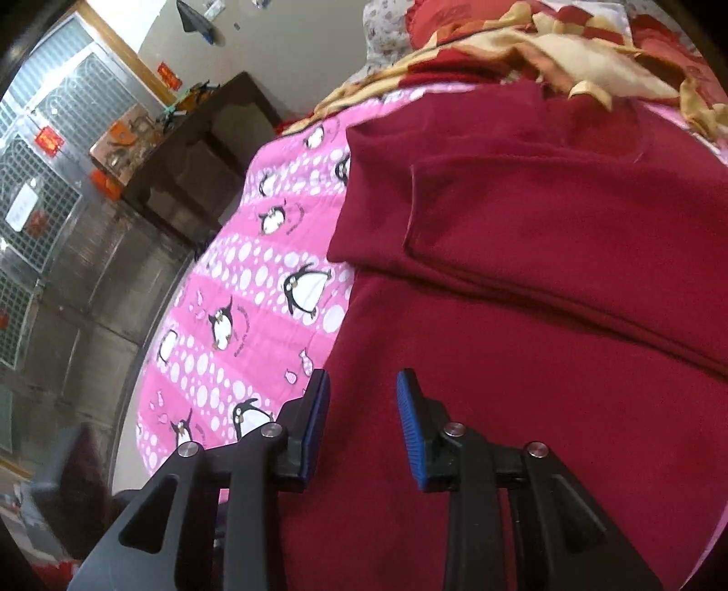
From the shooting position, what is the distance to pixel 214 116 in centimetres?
114.0

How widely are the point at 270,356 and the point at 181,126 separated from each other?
1.520 m

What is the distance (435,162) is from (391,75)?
20.9 cm

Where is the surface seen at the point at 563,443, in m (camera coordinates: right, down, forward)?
(0.102, 0.071, 0.105)

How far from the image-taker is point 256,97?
1.270 meters

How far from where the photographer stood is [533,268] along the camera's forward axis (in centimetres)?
13.7

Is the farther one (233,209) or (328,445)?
(233,209)

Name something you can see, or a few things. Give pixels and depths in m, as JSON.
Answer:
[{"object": "garment", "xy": [546, 282], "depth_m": 0.131}]

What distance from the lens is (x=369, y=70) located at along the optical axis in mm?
665

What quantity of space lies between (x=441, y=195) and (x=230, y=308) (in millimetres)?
240

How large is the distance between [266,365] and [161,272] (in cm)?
226.1

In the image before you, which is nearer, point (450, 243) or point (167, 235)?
point (450, 243)

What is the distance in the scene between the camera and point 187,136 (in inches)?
41.69

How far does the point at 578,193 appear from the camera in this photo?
0.417 feet

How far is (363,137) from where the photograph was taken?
219 mm

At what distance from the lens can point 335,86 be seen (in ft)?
3.618

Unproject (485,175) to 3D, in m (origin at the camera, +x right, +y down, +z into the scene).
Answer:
(0.080, -0.087, 0.161)

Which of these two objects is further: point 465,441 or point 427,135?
point 427,135
